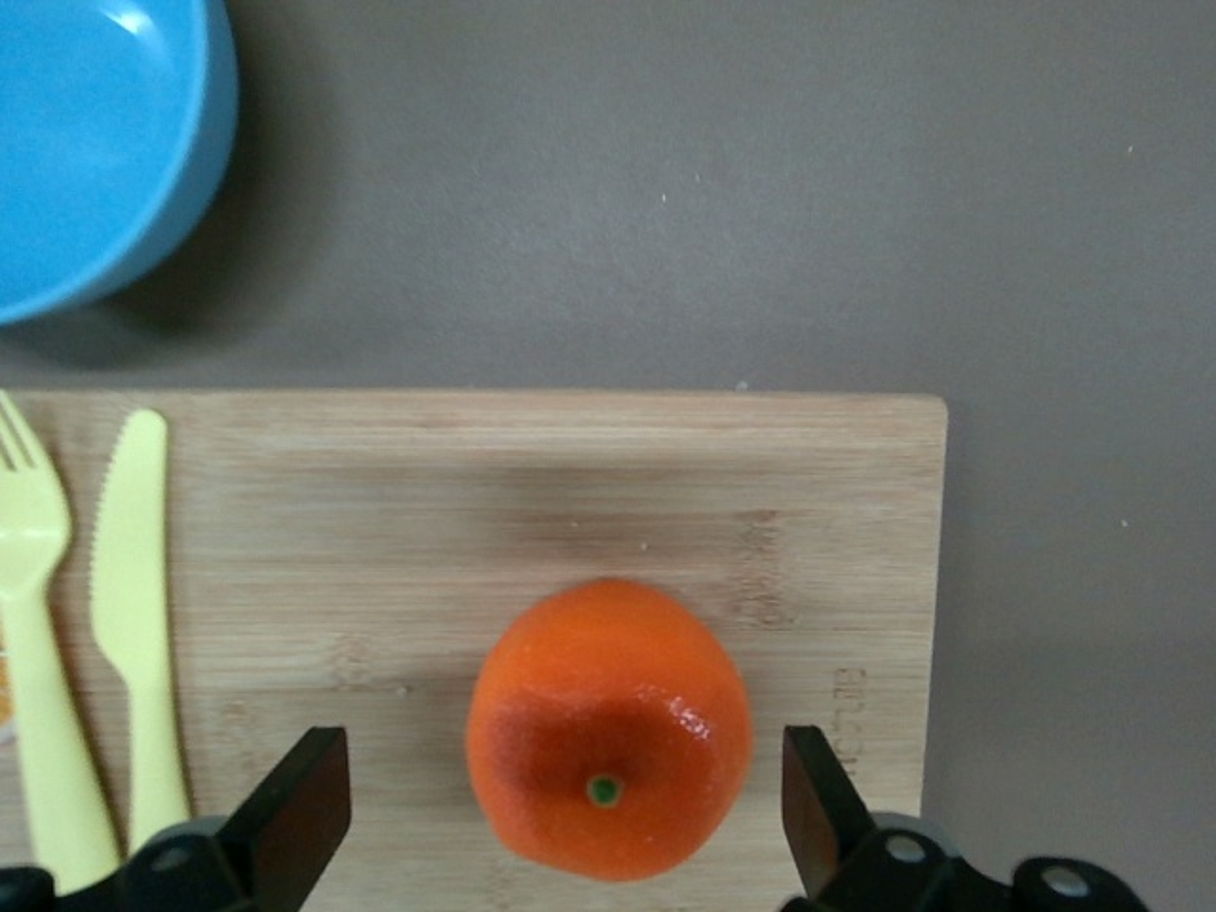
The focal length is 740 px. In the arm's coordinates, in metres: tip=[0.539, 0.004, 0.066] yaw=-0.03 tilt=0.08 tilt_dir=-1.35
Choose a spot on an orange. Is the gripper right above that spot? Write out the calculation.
Orange: pixel (610, 717)
Going straight down, the gripper lands at: (568, 733)
Offset right in the image ≈ 0.010 m
Offset up in the image ≈ 0.003 m
Image right, in the arm's axes = (cos(yaw), sin(yaw)) = (cos(-0.03), sin(-0.03)) = (1.000, -0.030)
Image up, in the arm's axes = (-sin(yaw), cos(yaw)) = (0.030, 1.000)
Move = offset right · image right + offset up · image up = 0.010 · (1.000, -0.030) + 0.003 · (0.030, 1.000) = (0.010, 0.003) m
Target = tip + move = (0.539, 0.004) + (0.010, 0.003) = (0.549, 0.007) m
Length of the move = √(0.010² + 0.003²) = 0.010 m
Lined up (within 0.02 m)? 0.010 < 0.02, so yes
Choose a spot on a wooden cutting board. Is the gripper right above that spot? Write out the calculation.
Wooden cutting board: pixel (365, 536)
Going straight down, the gripper lands at: (568, 733)
Offset right in the image ≈ -0.060 m
Offset up in the image ≈ 0.033 m
Image right, in the arm's axes = (cos(yaw), sin(yaw)) = (cos(-0.03), sin(-0.03)) = (1.000, -0.030)
Image up, in the arm's axes = (-sin(yaw), cos(yaw)) = (0.030, 1.000)
Move = offset right · image right + offset up · image up = -0.060 · (1.000, -0.030) + 0.033 · (0.030, 1.000) = (-0.059, 0.035) m
Target = tip + move = (0.539, 0.004) + (-0.059, 0.035) = (0.480, 0.039) m
Length of the move = √((-0.059)² + 0.035²) = 0.069 m
Lined up (within 0.02 m)? 0.069 ≥ 0.02, so no
